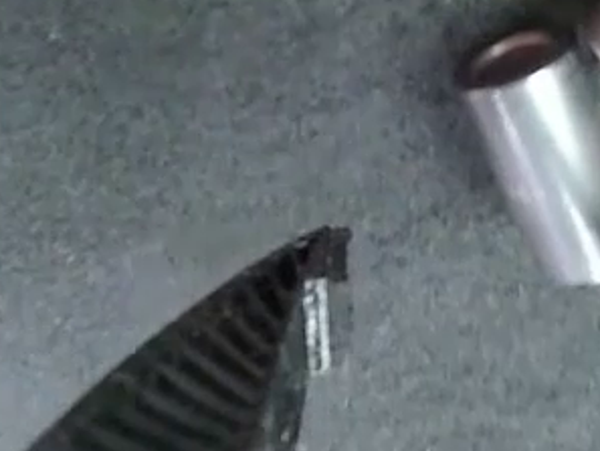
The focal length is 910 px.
Distance of the spot at <221, 316> relative to the spot at <435, 288>? (in centimetres) Leave out the unit.
Answer: 6.2
What's the range from the camera to the spot at <221, 316>? (in centimetres) Leave out the unit.
Answer: 11.2
Depth estimate for the spot at <7, 243>, please. (in centimetres) Leave out the unit.
Answer: 17.7
Now determine: the spot at <71, 314> or the spot at <398, 219>, which is farther from the camera?
Answer: spot at <71, 314>
How far is the spot at <392, 213> from me, looking through this camera? (in centimetres) Leave out the unit.
Answer: 15.7
What's nearer the camera in this picture, the spot at <546, 57> or the spot at <435, 288>?
Answer: spot at <546, 57>
